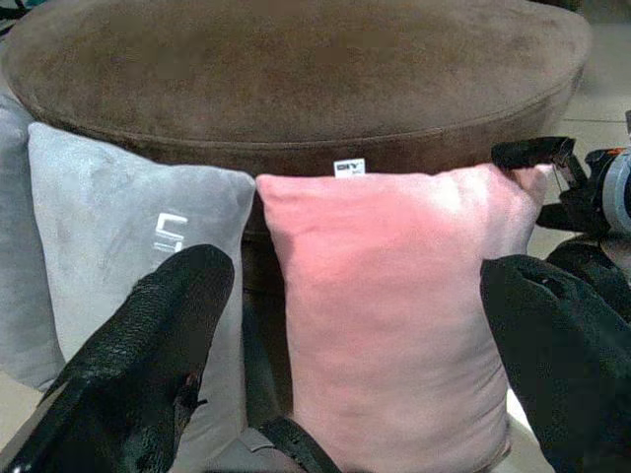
From the camera's point of view, is point (104, 64) more than 20 centimetres away?
Answer: yes
Is point (443, 412) at a shallower depth than point (548, 162)?
Answer: no
Find the distance between point (91, 259) and the camera. Use cm.
Answer: around 34 centimetres
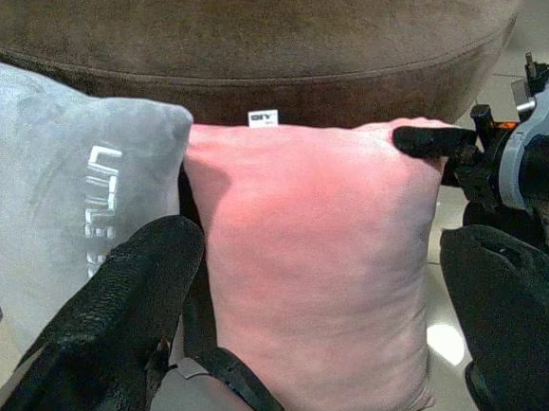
From the camera's point of view, is point (412, 364) more than 80 centimetres away?
Answer: no
Is point (142, 108) at a shallower depth than point (490, 272)?
Answer: no
Find the distance between point (406, 344) and the camera. Use cm.
Answer: around 42 centimetres
